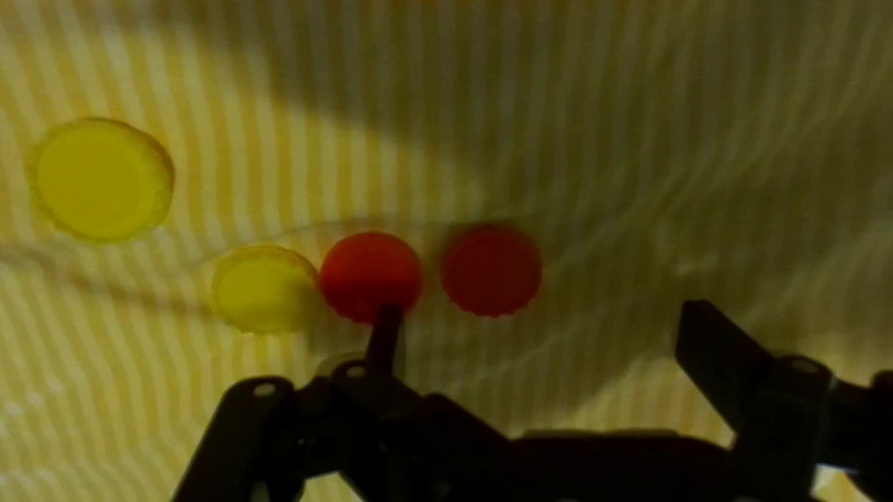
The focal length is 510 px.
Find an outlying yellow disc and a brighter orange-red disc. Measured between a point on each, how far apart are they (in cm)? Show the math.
Outlying yellow disc: pixel (102, 180), depth ≈ 13.4 cm
Brighter orange-red disc: pixel (370, 272), depth ≈ 15.2 cm
Offset in the image plane ≈ 7.2 cm
Depth offset = 15.2 - 13.4 = 1.8 cm
Straight-line distance = √(offset in the image plane² + depth offset²) = √(7.2² + 1.8²) = 7.4 cm
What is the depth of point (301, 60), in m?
0.132
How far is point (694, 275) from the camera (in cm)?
15.8
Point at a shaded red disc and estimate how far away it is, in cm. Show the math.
Pixel: (492, 270)
Opposite edges: (440, 269), (541, 269)
Span in the image = 541 - 440 = 101 px
True span ≈ 3.0 cm
Distance from the camera = focal length × true span / span in the image = 510 × 3.0 / 101 = 15.1 cm
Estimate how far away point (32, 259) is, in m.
0.150
